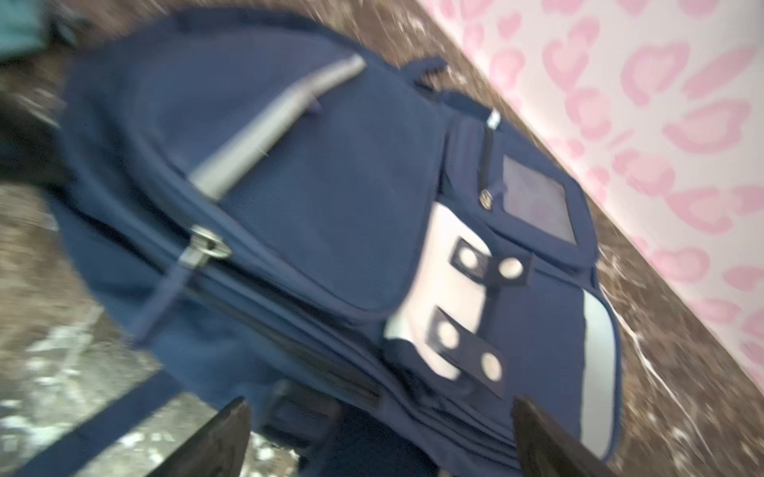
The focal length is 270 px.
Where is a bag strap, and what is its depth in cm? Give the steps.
Position in the image: (75, 449)
Opposite edges: (89, 419), (108, 446)
Apparent span = √((108 − 89)² + (446 − 419)²) = 33 px
Physical span ≈ 2.1 cm
Depth = focal length × physical span / apparent span = 270 × 2.1 / 33 = 17.2 cm
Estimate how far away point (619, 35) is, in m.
0.33
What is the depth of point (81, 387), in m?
0.18
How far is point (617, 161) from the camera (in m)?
0.39
